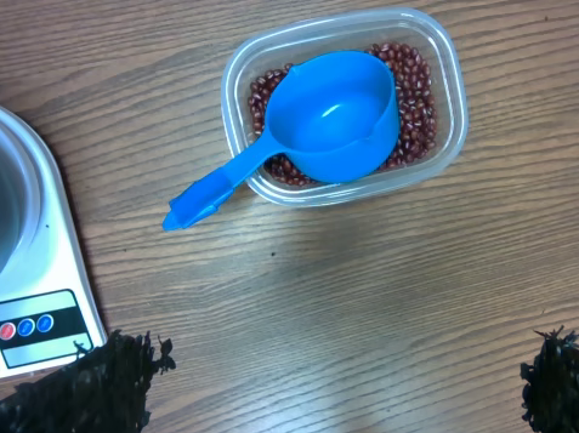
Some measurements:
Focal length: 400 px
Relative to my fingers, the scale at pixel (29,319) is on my left.
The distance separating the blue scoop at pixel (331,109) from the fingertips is 24 cm.
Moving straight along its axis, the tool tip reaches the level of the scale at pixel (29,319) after 17 cm.
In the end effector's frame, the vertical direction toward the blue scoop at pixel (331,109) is up.
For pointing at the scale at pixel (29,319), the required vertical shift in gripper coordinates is down.
